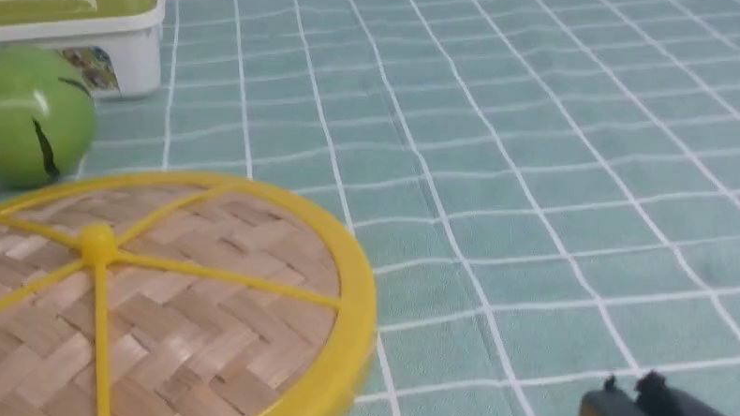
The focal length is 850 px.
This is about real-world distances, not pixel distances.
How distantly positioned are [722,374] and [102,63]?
15.15 inches

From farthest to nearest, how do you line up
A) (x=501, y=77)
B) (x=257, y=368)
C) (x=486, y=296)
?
(x=501, y=77) > (x=486, y=296) > (x=257, y=368)

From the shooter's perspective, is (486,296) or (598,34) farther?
(598,34)

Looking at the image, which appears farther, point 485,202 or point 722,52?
point 722,52

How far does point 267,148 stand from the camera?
1.599 ft

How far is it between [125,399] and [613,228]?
0.24 meters

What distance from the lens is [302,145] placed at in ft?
1.60

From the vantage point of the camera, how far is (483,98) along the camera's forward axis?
53.3 centimetres

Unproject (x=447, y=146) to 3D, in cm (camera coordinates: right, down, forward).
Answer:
(4.3, -3.4, 48.5)

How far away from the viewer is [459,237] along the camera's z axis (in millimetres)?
408

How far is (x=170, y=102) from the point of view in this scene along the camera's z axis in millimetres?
540

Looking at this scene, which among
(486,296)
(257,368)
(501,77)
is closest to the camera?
(257,368)

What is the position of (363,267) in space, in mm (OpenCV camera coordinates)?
(-3, 25, 361)

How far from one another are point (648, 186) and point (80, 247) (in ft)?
0.92

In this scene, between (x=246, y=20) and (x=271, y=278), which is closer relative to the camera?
(x=271, y=278)

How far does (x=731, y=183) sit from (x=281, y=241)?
231 mm

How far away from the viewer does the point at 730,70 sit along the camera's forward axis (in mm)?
555

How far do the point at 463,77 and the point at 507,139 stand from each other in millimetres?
85

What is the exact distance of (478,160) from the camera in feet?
1.54

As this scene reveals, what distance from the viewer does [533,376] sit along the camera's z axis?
1.078 feet

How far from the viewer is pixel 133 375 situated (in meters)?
0.29

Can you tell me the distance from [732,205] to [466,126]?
0.481ft

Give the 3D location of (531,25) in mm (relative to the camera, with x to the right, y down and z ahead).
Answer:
(114, -130, 627)
